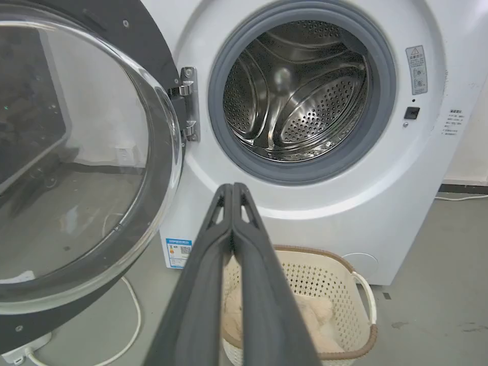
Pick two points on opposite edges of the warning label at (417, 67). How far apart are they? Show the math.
Real size ~ 7.8 cm
Endpoints: (414, 46), (421, 93)
Size in the image = sqrt((421 - 414)**2 + (93 - 46)**2) = 48 px
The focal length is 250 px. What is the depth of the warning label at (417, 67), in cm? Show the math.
Depth = focal length * real size / size in the image = 250 * 7.8 / 48 = 40.6 cm
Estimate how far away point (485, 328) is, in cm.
56.5
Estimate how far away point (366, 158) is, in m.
0.495
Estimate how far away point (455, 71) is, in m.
0.384
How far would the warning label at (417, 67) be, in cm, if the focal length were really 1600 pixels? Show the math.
Depth = focal length * real size / size in the image = 1600 * 7.8 / 48 = 260.0 cm
